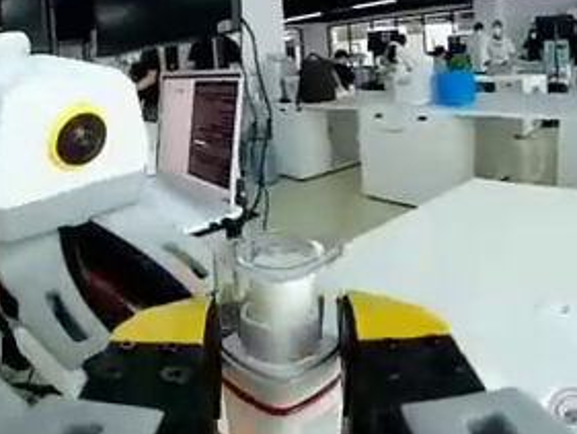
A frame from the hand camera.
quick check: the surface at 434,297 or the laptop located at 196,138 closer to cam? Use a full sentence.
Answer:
Between the laptop located at 196,138 and the surface at 434,297, the nearer to the camera turns out to be the surface at 434,297.
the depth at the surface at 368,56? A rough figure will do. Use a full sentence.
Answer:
In this image, the depth of the surface at 368,56 is roughly 184 inches.
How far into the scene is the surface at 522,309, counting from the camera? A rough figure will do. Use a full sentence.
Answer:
The distance between the lens and the surface at 522,309 is 23 inches.
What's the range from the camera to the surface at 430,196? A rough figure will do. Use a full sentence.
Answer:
The distance between the camera and the surface at 430,196 comes out to 114 inches.
